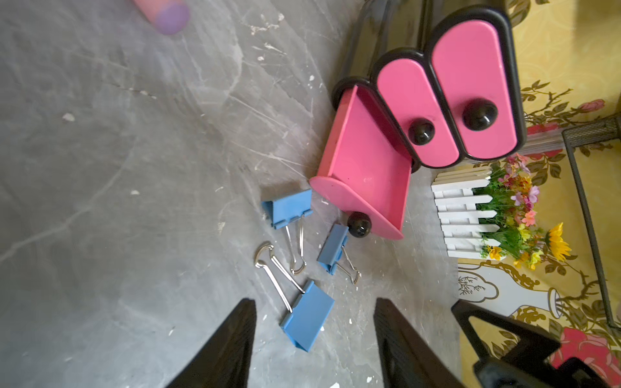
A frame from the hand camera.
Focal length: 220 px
[INFO] forward TCP travel left to the blue binder clip at x=302, y=322 (centimetres): 6.8
[INFO] the knob at x=482, y=111 horizontal side vs hand: right
[INFO] Image vertical correction to aim the fingers at the knob at x=482, y=111: up
[INFO] TCP line-up move for the blue binder clip at x=302, y=322 (centimetres; count left and down as positive): [0.8, 11.3]
